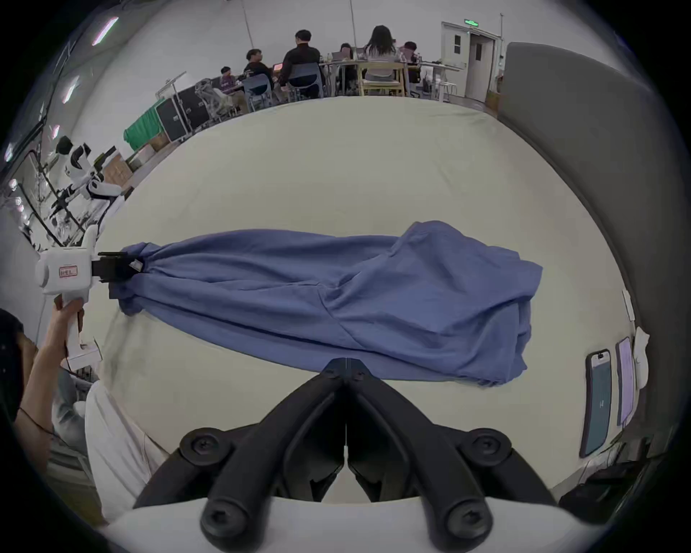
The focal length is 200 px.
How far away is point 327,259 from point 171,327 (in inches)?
10.32

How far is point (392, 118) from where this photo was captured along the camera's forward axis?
1.840 feet

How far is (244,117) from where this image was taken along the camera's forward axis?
0.92 meters

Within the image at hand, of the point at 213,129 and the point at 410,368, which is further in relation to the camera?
the point at 213,129

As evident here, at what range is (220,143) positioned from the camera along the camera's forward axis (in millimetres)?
653

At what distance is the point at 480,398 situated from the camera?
159 millimetres

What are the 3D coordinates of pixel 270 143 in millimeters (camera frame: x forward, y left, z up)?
(525, 234, 418)

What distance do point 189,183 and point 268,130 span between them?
35.5cm

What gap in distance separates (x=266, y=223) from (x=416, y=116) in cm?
69.0

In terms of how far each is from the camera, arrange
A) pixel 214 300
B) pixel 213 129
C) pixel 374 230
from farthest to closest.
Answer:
1. pixel 213 129
2. pixel 374 230
3. pixel 214 300

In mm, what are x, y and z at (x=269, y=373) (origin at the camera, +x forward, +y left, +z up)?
(197, 81, -104)

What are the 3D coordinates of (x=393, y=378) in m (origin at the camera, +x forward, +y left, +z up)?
(0.183, -0.048, -0.100)

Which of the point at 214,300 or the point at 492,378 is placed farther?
the point at 214,300

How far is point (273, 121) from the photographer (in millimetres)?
685

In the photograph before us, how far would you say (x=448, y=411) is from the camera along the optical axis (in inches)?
6.24

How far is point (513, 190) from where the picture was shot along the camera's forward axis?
323 mm

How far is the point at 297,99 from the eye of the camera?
2.38 metres

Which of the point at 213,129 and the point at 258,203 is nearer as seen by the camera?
the point at 258,203

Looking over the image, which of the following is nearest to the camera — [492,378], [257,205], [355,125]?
[492,378]

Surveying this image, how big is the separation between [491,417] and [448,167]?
452 millimetres

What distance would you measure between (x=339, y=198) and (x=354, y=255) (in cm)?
13.1

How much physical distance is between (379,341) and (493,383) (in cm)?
13.9

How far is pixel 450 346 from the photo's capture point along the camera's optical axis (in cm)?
18.5
